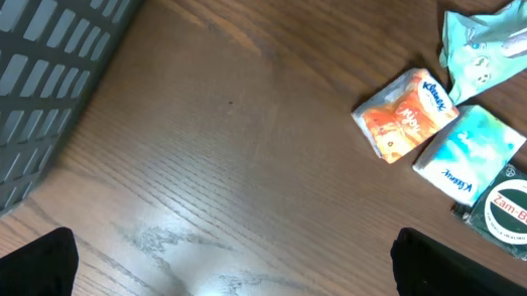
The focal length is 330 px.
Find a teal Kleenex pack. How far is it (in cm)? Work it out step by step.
Pixel: (469, 152)
Edge pixels: (439, 189), (496, 119)
Span in the image = sqrt((496 - 439)^2 + (189 - 119)^2) = 90 px
Actual span ≈ 7.5 cm
Distance = focal length * actual span / span in the image = 330 * 7.5 / 90 = 27.5 cm
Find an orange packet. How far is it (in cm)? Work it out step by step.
Pixel: (408, 111)
Edge pixels: (368, 139), (442, 87)
Span in the image = sqrt((442 - 368)^2 + (139 - 87)^2) = 90 px
Actual span ≈ 7.5 cm
Distance = focal length * actual span / span in the image = 330 * 7.5 / 90 = 27.5 cm
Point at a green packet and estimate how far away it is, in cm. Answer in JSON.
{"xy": [509, 217], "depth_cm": 27.7}
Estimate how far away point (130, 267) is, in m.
0.325
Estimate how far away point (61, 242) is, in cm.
8.8
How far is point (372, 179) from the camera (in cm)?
30.9
